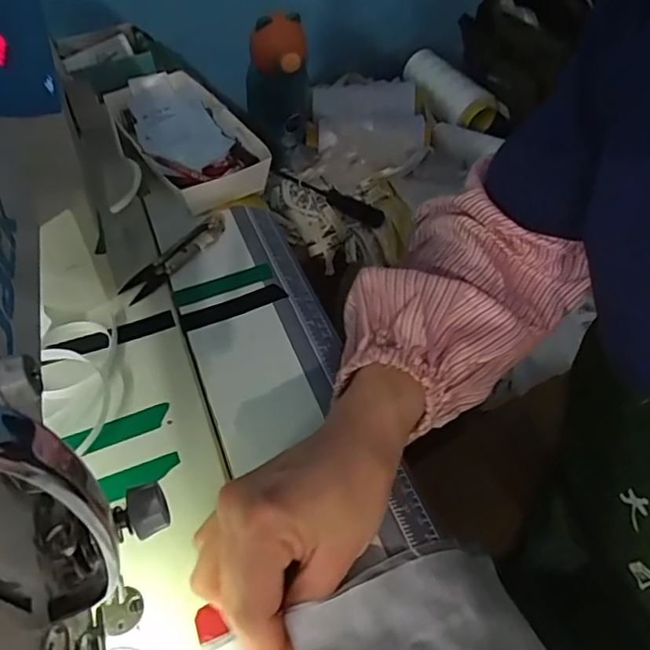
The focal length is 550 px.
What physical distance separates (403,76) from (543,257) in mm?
651

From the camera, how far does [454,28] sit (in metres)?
1.02

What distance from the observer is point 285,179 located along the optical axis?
794 millimetres

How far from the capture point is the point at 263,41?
0.67 meters

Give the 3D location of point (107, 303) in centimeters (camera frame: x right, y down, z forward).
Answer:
(-16.6, -1.7, 42.5)

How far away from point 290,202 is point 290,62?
177mm

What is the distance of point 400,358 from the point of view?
11.97 inches

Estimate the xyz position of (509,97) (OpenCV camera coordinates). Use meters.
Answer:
(0.276, -0.339, 0.827)

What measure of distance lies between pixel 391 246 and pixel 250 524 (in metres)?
0.55

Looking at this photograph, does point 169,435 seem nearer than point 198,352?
Yes

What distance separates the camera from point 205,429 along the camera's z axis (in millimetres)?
355

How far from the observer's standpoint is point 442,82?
0.87m

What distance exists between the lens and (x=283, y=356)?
0.39 meters

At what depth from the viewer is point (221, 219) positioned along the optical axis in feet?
1.57

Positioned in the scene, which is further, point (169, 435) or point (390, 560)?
point (169, 435)

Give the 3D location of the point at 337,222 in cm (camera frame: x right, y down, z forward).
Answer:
(1.6, -13.8, 74.5)

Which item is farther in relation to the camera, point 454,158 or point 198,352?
point 454,158

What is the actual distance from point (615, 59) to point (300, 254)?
0.48 metres

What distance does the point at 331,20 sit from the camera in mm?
815

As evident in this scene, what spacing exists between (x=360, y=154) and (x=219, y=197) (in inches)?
14.09

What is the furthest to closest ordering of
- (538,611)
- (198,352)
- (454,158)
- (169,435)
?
(454,158) → (538,611) → (198,352) → (169,435)

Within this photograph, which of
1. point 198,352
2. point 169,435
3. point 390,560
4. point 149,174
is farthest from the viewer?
point 149,174

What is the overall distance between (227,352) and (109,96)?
0.34 metres
